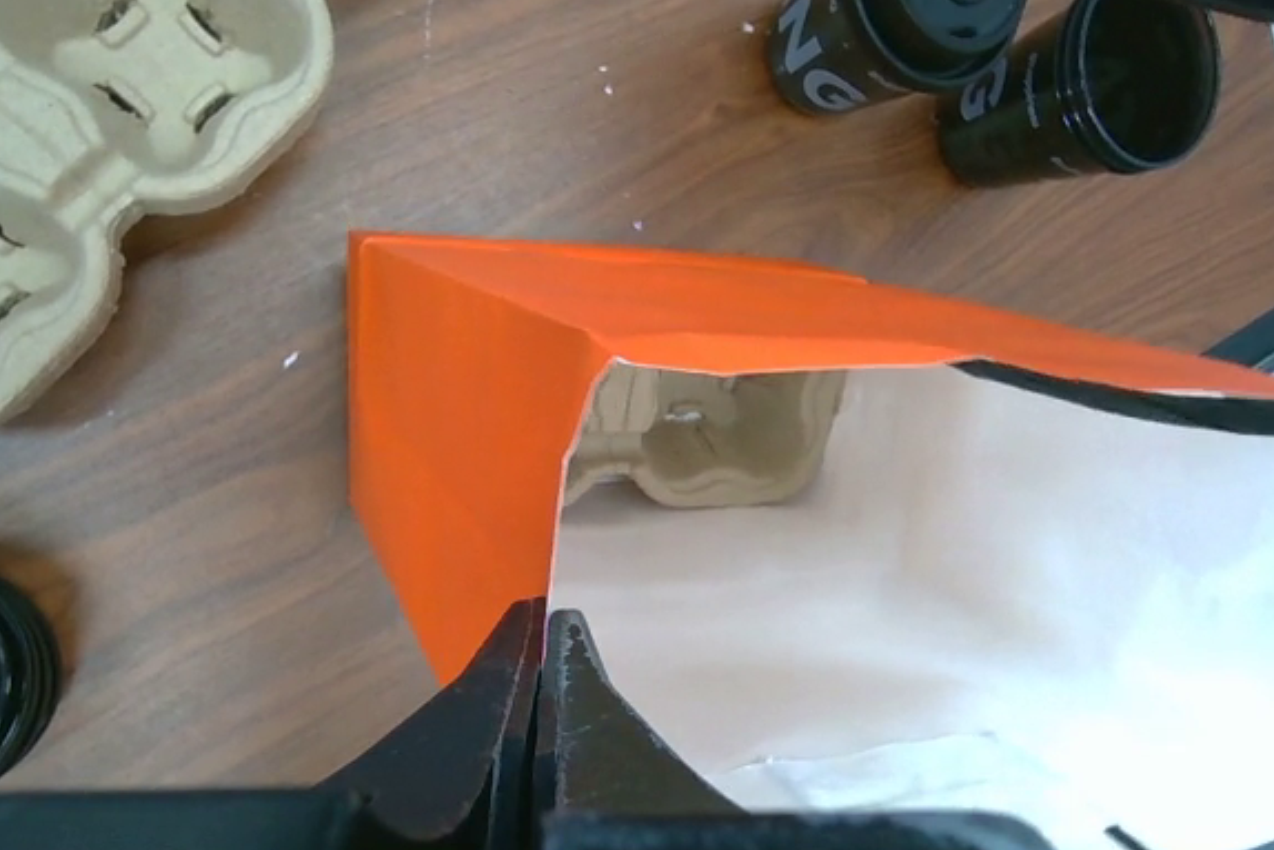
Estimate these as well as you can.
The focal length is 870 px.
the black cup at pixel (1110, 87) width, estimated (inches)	2.9
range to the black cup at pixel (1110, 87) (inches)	17.2
